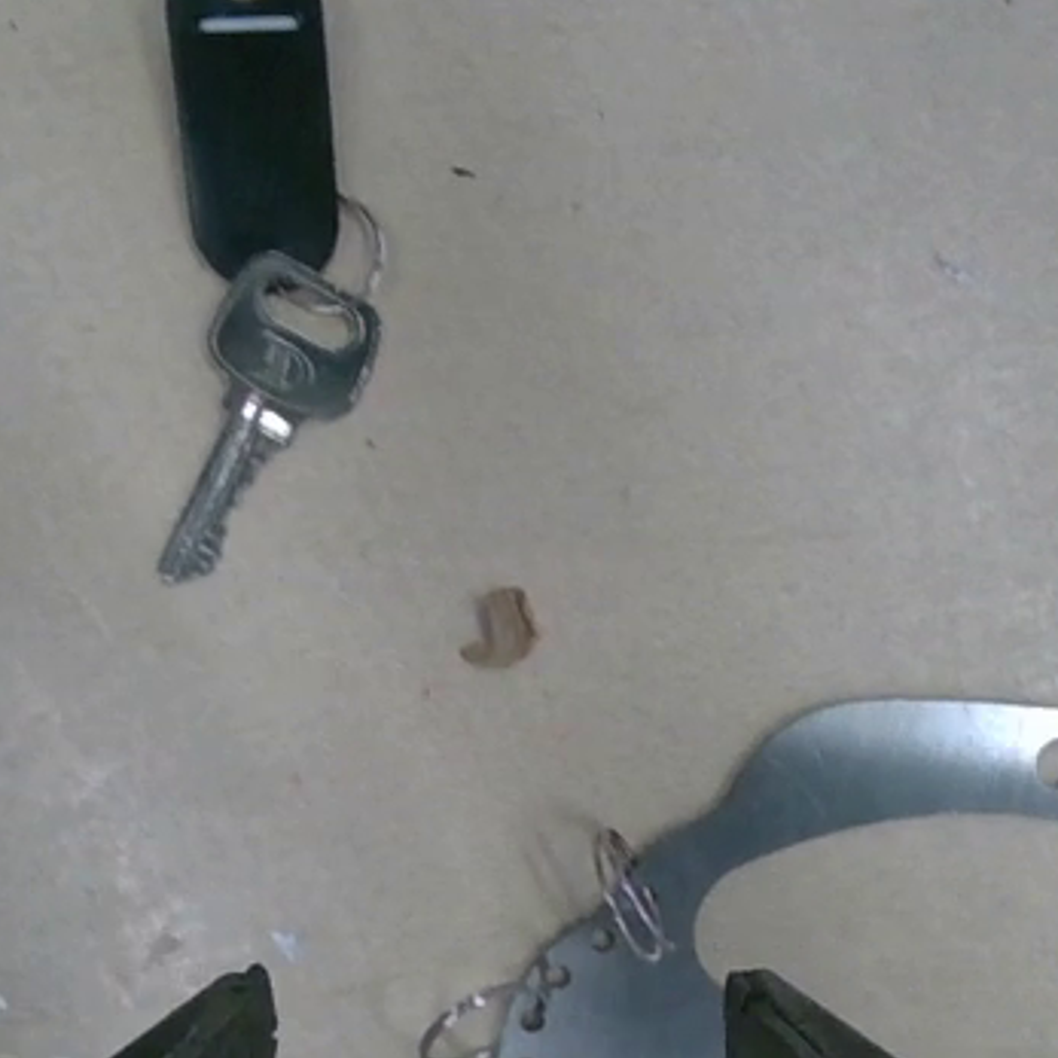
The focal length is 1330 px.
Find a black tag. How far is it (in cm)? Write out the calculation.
Location: (248, 44)
Edges: (181, 124), (327, 109)
Size in pixels = sqrt((327 - 181)^2 + (124 - 109)^2) = 147 px
Actual size: about 2.1 cm
Distance = focal length * actual size / size in pixels = 1330 * 2.1 / 147 = 19.0 cm
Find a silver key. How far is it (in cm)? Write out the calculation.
Location: (291, 379)
Edges: (174, 581), (324, 281)
Size in pixels = sqrt((324 - 174)^2 + (581 - 281)^2) = 335 px
Actual size: about 5.2 cm
Distance = focal length * actual size / size in pixels = 1330 * 5.2 / 335 = 20.6 cm
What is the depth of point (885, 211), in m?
0.21
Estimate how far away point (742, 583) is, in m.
0.22
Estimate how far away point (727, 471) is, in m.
0.21
